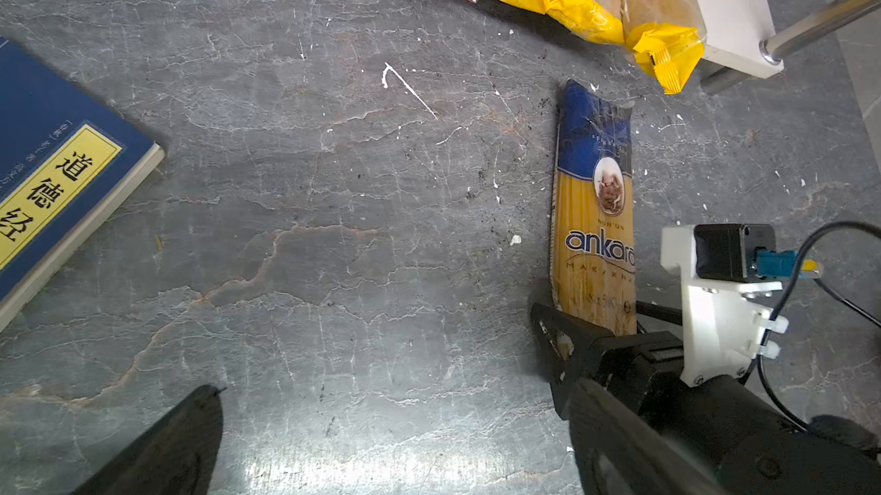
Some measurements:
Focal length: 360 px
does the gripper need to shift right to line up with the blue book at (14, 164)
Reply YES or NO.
NO

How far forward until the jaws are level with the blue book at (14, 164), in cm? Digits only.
15.3

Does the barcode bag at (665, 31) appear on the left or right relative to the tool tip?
right

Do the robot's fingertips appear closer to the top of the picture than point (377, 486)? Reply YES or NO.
YES

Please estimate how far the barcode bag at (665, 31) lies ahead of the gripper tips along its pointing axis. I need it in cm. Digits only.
25.7

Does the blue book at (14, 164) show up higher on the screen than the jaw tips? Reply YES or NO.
YES

